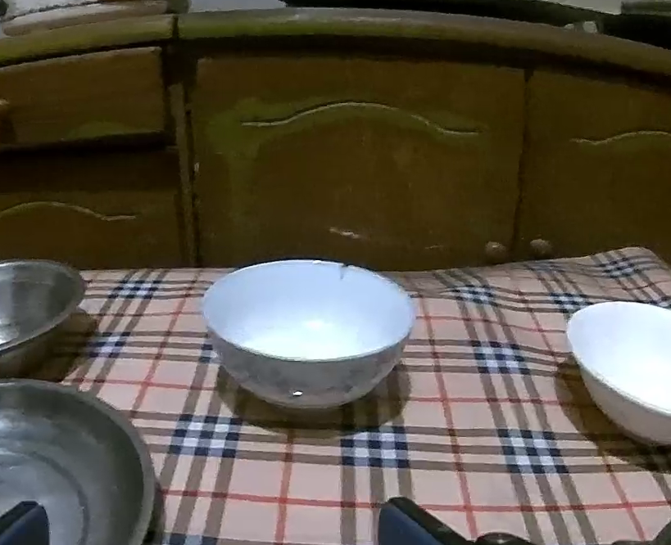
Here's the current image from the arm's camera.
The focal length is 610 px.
> What's the camera's distance to the spot at pixel (620, 307)? Tell me briefly.
42.3 centimeters, roughly.
> How far apart, point to point, are the spot at pixel (410, 484) and the spot at pixel (620, 307)? Tell me briefly.
approx 22.5 centimeters
> Could you estimate how much farther the spot at pixel (118, 114) is from the camera than the spot at pixel (410, 484)? Tell me briefly.
Depth difference is 31.4 centimeters.
> Which is nearer in depth, the spot at pixel (235, 88) or the spot at pixel (446, 416)? Tell me briefly.
The spot at pixel (446, 416) is nearer the lens.
> Between the spot at pixel (206, 307) and the spot at pixel (70, 339), which is nearer the lens? Tell me briefly.
The spot at pixel (206, 307) is closest.
> Between the spot at pixel (118, 114) and the spot at pixel (235, 88), how far is it? Tell me briefly.
I'd say 13.1 centimeters.
> need distance the spot at pixel (206, 307) to the spot at pixel (70, 339)
Tell me briefly.
Looks like 15.2 centimeters.
